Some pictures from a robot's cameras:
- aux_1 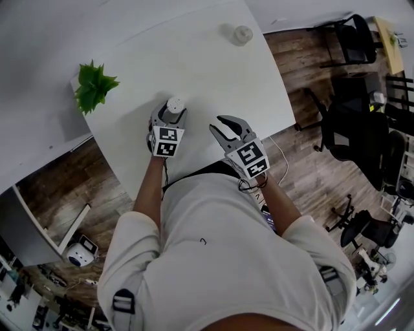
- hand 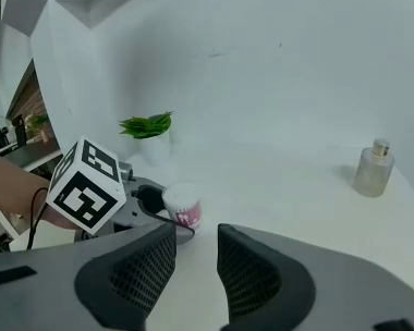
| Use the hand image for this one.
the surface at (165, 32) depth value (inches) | 16.5 |
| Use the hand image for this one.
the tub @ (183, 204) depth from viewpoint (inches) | 8.9 |
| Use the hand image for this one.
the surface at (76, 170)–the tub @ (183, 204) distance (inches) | 5.5 |
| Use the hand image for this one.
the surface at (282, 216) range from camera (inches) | 10.7 |
